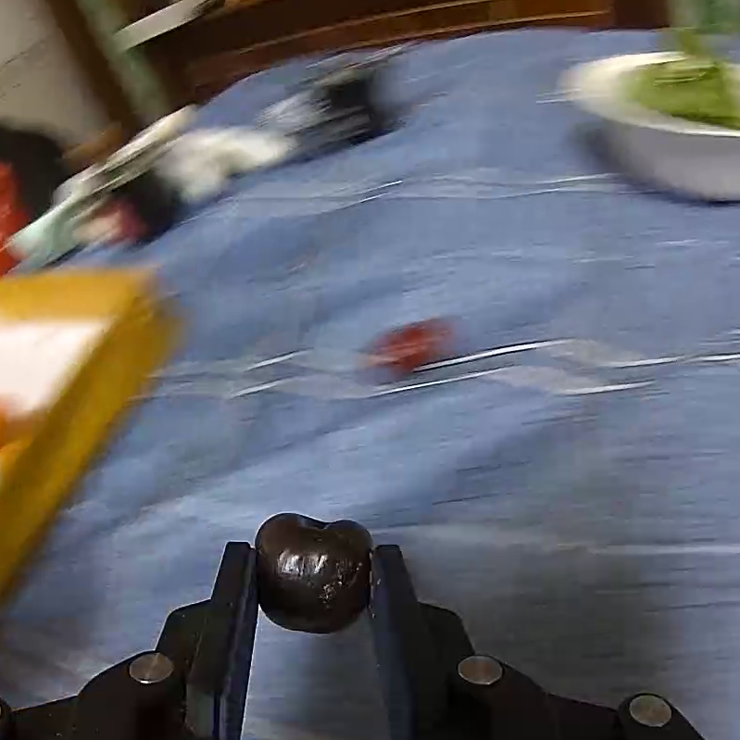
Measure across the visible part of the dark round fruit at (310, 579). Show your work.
Actual span ~ 2.4 cm
Opposite edges: (304, 631), (317, 521)
Span in the image = sqrt((317 - 304)**2 + (631 - 521)**2) = 111 px
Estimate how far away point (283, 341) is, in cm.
26.0
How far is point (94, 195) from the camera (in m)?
0.38
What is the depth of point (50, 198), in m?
1.23
